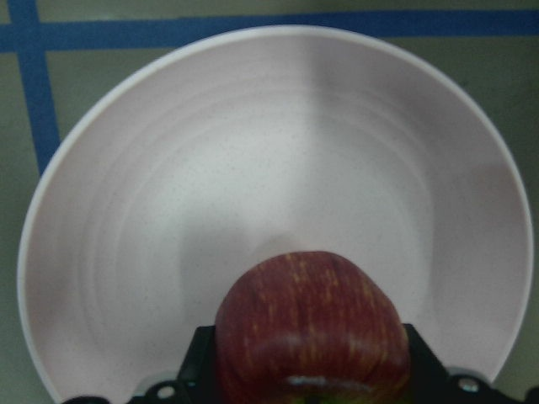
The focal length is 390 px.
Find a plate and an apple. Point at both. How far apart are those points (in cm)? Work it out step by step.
Plate: pixel (258, 143), depth ≈ 15.7 cm
Apple: pixel (309, 332), depth ≈ 11.1 cm
Gap in the image plane ≈ 6.3 cm
Depth gap = 15.7 − 11.1 = 4.6 cm
Straight-line distance = √(gap in the image plane² + depth gap²) = √(6.3² + 4.6²) = 7.8 cm
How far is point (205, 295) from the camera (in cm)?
17.2
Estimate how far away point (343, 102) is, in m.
0.151
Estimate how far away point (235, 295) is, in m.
0.136
